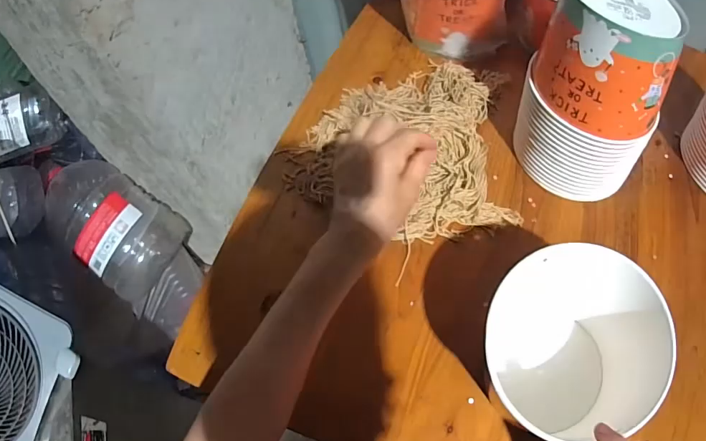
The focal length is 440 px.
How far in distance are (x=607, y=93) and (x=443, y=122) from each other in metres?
0.188

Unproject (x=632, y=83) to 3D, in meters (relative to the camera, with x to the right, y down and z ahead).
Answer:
(0.257, -0.134, 0.337)

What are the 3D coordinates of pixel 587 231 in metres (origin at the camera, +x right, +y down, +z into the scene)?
(0.283, 0.009, 0.480)

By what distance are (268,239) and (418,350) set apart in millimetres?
223

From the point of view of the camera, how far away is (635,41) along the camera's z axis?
0.304 metres

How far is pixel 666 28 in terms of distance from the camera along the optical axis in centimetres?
30.8

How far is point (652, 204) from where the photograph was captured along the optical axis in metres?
0.486

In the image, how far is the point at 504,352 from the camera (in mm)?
413

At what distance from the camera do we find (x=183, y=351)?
470 millimetres

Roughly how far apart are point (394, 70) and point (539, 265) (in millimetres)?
411

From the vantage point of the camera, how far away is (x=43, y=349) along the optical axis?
0.536 m

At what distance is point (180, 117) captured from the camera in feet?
2.418

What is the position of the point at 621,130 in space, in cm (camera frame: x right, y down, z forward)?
(27.4, -9.9, 38.7)

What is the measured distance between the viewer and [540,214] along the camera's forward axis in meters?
0.499

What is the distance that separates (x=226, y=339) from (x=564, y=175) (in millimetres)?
439

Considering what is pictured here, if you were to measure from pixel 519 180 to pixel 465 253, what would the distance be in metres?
0.127

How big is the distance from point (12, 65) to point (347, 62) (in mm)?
921

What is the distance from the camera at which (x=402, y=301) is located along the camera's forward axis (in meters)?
0.465
